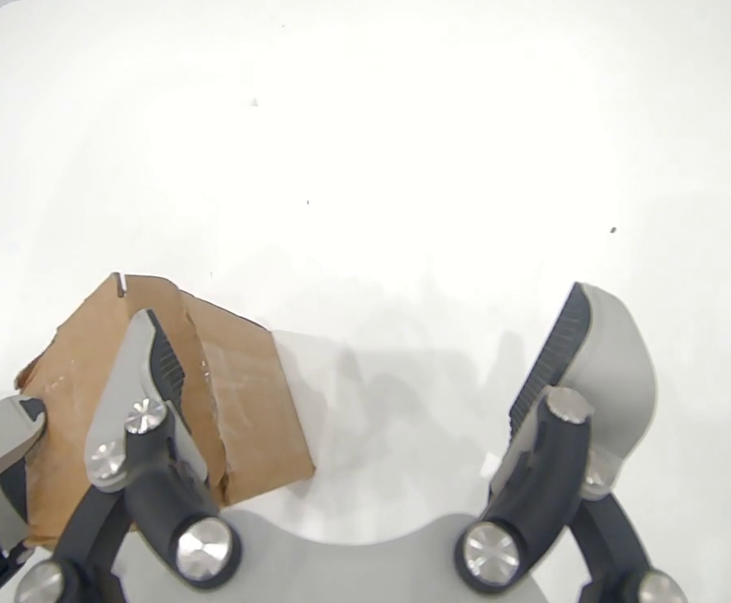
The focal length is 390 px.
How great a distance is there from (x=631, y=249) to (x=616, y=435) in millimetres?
145

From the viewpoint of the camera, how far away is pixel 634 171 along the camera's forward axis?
0.677ft

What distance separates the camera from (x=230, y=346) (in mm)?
161

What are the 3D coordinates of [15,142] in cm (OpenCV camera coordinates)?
(-34.0, -15.5, 34.1)

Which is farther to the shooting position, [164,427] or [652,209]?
[652,209]

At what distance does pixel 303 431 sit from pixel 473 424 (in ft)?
0.272

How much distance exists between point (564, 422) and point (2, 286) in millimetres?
389

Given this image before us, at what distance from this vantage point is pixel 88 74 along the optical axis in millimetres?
349

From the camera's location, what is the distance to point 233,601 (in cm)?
5.2

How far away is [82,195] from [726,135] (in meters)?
0.425

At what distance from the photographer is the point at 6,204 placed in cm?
31.5

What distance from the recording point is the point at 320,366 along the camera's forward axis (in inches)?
8.25

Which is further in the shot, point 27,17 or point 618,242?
point 27,17

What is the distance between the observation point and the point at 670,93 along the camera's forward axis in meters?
0.215

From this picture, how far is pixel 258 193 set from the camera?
25.5 centimetres

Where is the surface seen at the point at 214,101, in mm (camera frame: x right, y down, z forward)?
(-117, -158, 294)

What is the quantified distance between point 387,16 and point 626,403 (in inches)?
12.12

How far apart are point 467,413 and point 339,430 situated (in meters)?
0.062

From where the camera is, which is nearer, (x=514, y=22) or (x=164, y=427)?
(x=164, y=427)

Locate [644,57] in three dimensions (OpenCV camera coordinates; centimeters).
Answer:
(16.4, -14.3, 22.6)

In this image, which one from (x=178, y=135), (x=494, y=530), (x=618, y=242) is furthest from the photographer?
(x=178, y=135)

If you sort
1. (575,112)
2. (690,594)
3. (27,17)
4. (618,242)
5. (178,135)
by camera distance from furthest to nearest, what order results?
(27,17), (178,135), (575,112), (618,242), (690,594)

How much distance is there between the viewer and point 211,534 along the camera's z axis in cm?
5.6
